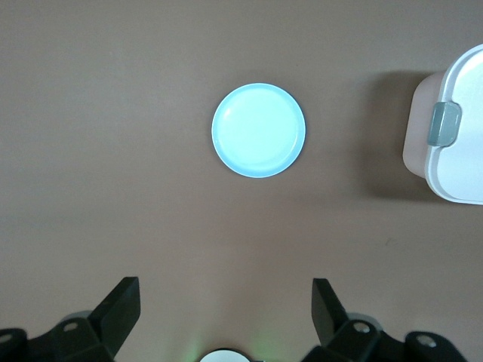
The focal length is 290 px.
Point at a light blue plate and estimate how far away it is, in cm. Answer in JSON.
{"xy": [259, 124], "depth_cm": 58.7}
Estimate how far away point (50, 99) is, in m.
0.602
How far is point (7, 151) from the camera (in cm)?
63.0
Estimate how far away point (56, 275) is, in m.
0.693
